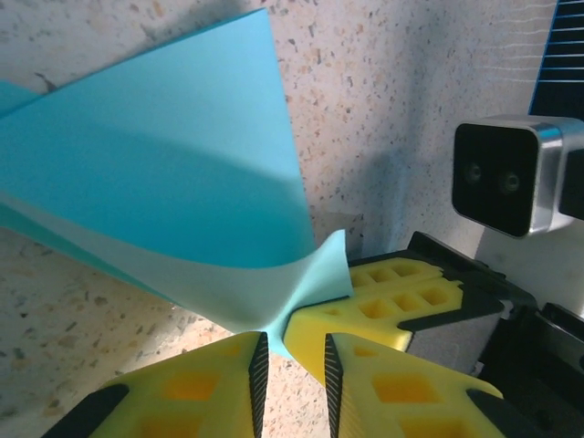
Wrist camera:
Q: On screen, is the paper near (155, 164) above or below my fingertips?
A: above
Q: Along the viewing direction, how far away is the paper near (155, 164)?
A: about 0.081 m
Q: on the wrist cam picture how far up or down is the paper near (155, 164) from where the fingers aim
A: up: 0.047 m
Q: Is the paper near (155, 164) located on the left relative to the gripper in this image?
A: yep
